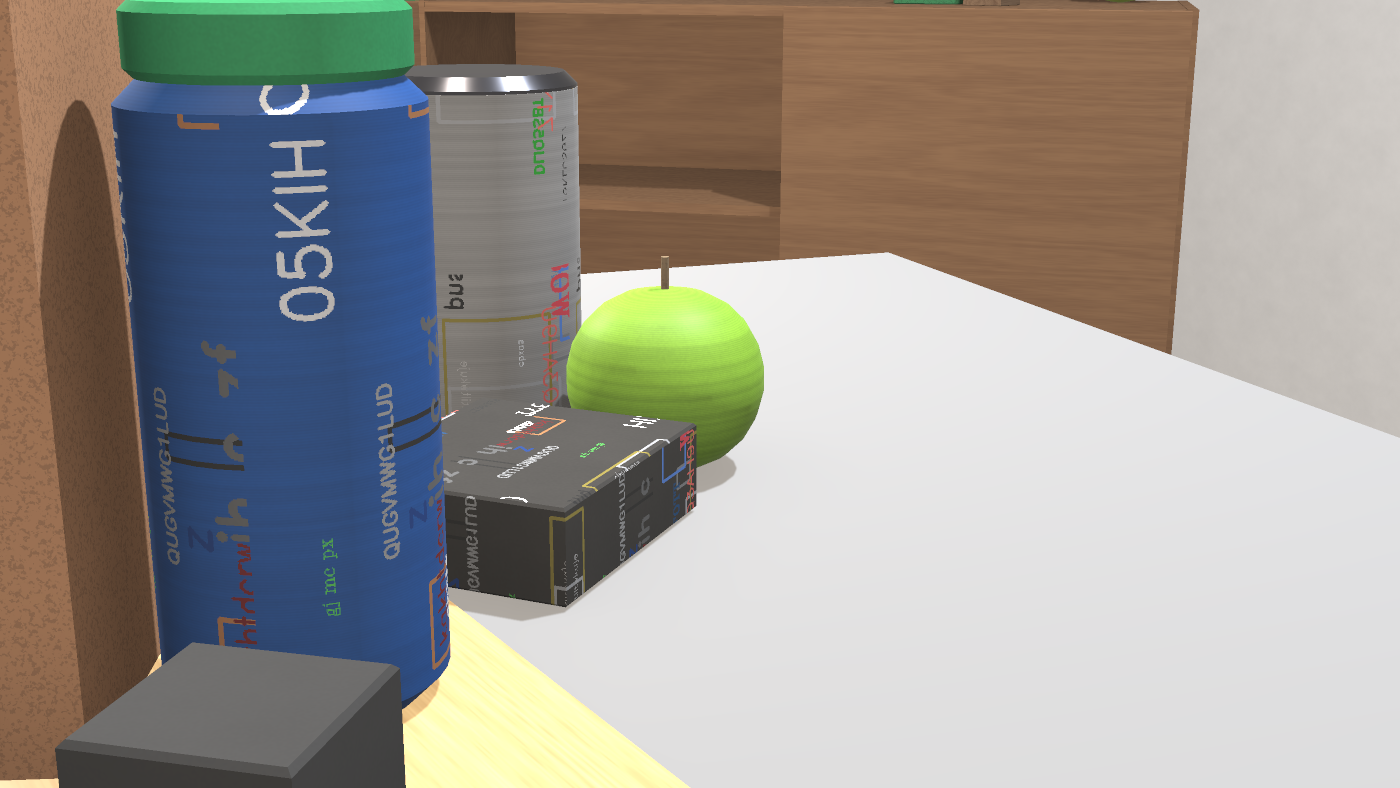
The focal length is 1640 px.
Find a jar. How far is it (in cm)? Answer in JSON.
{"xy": [285, 327], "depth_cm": 31.4}
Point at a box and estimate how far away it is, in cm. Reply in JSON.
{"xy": [557, 494], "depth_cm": 41.3}
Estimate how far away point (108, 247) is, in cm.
34.6
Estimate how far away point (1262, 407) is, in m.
0.594
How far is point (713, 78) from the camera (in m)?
1.905
